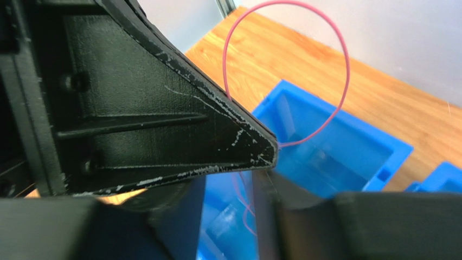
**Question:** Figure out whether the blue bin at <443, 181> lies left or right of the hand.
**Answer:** From what I can see, right.

